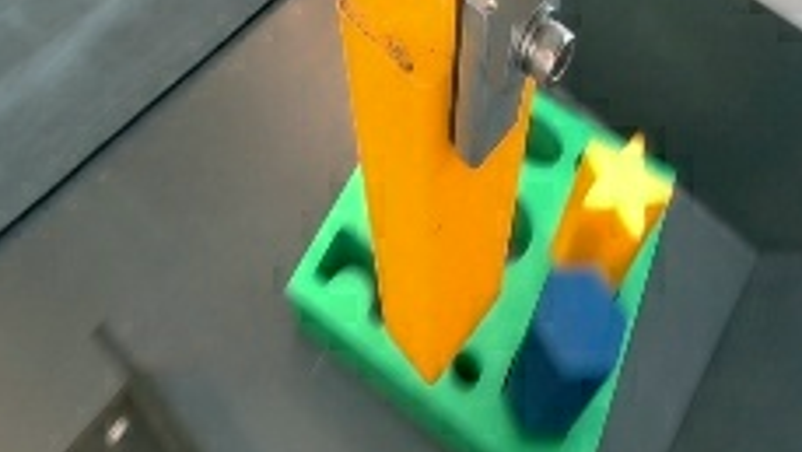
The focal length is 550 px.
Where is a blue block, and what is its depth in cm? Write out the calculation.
Location: (576, 334)
Opposite edges: (536, 436), (597, 279)
Apparent size = √((597 − 536)² + (436 − 279)²) = 168 px
True size ≈ 9.5 cm
Distance from the camera = focal length × true size / apparent size = 550 × 9.5 / 168 = 31.1 cm
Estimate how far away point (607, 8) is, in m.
0.495
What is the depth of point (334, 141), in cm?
52.1
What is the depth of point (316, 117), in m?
0.532
